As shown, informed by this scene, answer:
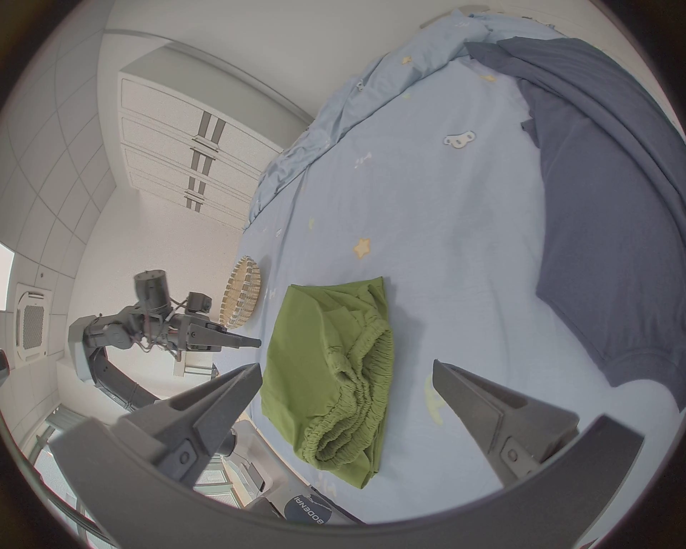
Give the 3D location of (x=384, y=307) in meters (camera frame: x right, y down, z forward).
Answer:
(0.053, 0.040, 0.230)

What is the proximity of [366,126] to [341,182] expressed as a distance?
0.694 ft

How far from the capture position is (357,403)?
186 mm

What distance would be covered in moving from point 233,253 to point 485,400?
297.0cm

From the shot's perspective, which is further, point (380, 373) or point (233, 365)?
point (233, 365)

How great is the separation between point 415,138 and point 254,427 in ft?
2.65

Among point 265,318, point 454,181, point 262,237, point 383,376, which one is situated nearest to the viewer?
point 383,376

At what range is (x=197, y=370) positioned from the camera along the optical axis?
7.935 ft

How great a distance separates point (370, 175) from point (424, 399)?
38.4 centimetres

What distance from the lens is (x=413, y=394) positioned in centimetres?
17.3

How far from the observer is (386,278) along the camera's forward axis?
249mm

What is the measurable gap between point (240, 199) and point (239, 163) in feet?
1.64

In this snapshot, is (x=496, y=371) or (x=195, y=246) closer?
(x=496, y=371)

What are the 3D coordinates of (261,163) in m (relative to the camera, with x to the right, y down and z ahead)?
(-0.654, -0.898, 1.281)

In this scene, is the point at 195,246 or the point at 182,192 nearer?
the point at 182,192

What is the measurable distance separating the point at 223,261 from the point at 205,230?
55.6cm

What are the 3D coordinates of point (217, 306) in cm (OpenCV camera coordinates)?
(-212.6, 53.9, 278.2)

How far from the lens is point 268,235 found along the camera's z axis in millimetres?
736

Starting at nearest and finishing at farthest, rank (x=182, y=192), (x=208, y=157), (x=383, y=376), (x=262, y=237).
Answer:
1. (x=383, y=376)
2. (x=262, y=237)
3. (x=208, y=157)
4. (x=182, y=192)

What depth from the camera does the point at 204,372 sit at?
2490mm

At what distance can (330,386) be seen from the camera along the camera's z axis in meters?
0.22

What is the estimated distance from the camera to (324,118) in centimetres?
59.1

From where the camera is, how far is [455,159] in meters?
0.22
